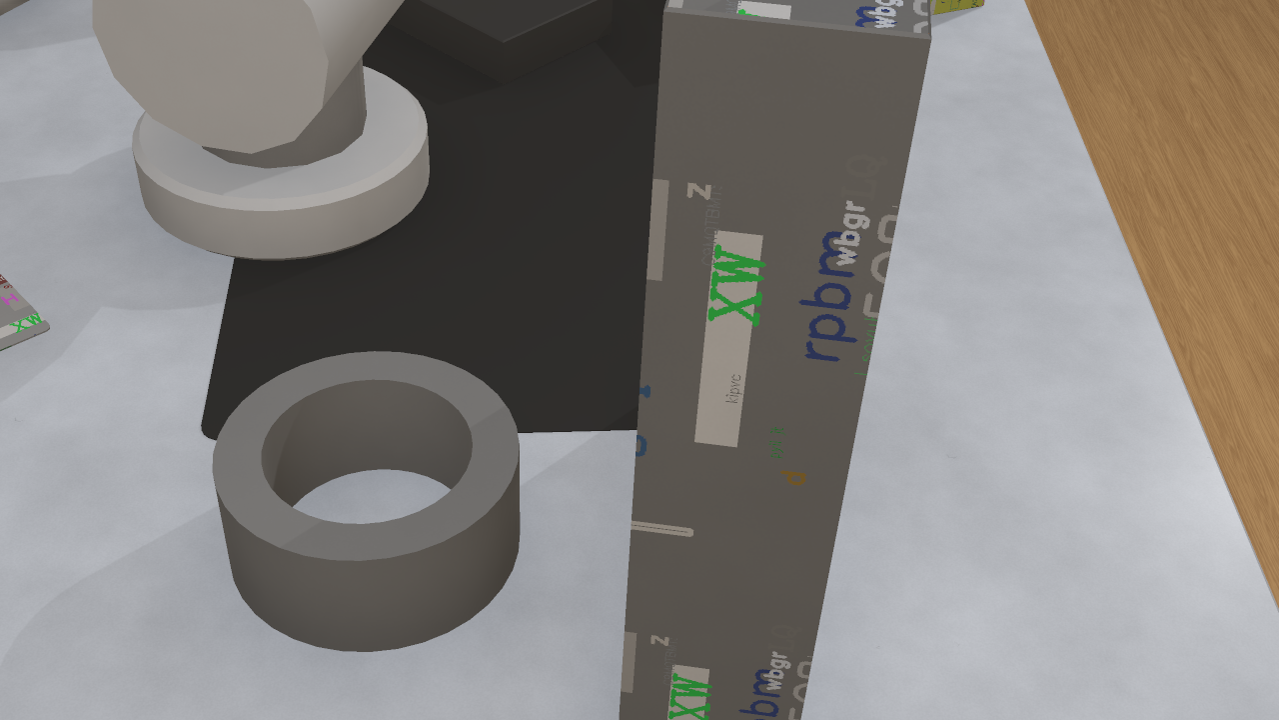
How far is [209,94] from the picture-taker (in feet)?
2.16

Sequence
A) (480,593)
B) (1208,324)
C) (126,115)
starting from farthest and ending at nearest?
1. (1208,324)
2. (126,115)
3. (480,593)

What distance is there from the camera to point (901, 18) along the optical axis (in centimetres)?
31.6

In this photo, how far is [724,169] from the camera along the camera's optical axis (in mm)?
338

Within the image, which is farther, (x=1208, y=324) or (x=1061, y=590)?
(x=1208, y=324)

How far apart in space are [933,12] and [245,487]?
0.58 meters

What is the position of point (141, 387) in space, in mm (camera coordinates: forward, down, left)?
(632, 12, 212)

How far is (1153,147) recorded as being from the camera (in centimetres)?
223.6

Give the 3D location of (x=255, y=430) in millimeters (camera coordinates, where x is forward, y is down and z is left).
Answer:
(546, 26, 141)

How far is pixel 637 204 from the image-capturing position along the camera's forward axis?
2.475 feet

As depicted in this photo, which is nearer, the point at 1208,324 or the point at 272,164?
the point at 272,164

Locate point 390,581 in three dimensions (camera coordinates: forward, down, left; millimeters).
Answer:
(509, 76, 85)

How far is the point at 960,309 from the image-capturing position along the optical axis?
701 millimetres

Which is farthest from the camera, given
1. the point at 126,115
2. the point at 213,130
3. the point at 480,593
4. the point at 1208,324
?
the point at 1208,324

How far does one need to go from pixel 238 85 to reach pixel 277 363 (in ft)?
0.40

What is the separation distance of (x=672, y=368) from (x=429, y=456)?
23.5cm

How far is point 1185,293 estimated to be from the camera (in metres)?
1.96

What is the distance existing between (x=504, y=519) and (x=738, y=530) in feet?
0.48

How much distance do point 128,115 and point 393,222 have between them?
0.18 metres

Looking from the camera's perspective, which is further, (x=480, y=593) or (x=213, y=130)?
(x=213, y=130)

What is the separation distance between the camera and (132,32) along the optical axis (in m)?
0.65

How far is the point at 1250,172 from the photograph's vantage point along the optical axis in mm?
2195

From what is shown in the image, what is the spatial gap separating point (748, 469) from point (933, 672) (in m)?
0.18
